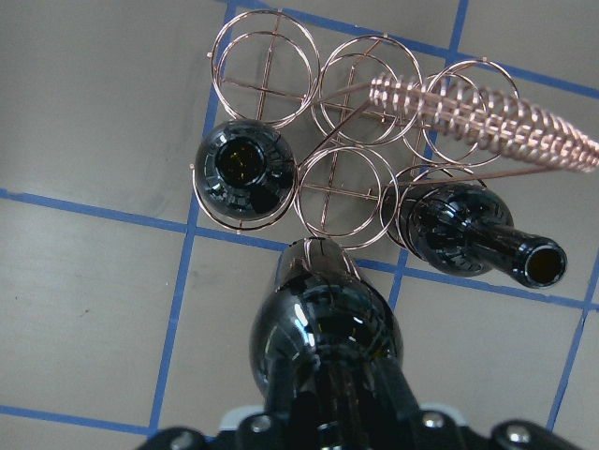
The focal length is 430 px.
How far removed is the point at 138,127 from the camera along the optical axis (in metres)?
0.446

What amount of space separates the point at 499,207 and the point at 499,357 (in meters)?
0.289

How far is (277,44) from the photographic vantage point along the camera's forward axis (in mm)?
445

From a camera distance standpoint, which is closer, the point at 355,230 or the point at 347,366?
the point at 347,366

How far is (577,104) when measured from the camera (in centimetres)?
48.2

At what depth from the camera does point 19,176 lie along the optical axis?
443 millimetres

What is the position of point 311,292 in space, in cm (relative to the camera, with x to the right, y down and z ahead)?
(0.3, 3.3, 20.4)

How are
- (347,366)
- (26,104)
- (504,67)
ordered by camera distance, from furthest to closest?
(504,67) → (26,104) → (347,366)

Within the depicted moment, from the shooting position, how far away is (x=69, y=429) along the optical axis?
487 mm

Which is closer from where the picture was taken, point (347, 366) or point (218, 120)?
point (347, 366)

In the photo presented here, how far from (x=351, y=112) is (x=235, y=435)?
396 millimetres

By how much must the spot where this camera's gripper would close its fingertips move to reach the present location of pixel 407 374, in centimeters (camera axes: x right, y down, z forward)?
(11.0, 12.0, 35.3)

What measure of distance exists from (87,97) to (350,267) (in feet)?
1.098

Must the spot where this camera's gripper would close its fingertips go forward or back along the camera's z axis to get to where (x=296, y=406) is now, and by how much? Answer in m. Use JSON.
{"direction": "back", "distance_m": 0.028}

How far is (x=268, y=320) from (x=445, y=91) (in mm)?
124

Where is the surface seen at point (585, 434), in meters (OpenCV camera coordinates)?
(0.357, 0.271, 0.547)

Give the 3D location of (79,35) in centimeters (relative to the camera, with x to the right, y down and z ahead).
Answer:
(-22.5, -18.6, 42.8)

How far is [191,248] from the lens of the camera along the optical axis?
1.538 feet

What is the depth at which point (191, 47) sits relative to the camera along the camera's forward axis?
1.440 ft

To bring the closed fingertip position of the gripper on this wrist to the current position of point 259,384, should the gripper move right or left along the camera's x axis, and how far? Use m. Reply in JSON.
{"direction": "left", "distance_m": 0.032}

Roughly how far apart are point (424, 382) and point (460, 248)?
271 millimetres

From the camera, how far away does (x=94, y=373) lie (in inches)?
18.89

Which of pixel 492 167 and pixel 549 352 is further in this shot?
pixel 549 352

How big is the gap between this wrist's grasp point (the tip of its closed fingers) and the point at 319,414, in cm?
3.2

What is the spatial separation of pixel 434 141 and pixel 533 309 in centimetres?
23.6

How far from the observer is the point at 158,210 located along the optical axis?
1.509 feet

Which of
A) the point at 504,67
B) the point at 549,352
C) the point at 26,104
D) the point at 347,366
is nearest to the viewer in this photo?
the point at 347,366
